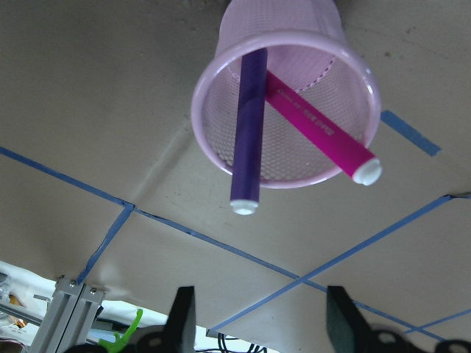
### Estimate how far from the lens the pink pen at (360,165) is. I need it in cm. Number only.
15.7

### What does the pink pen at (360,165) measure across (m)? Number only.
0.014

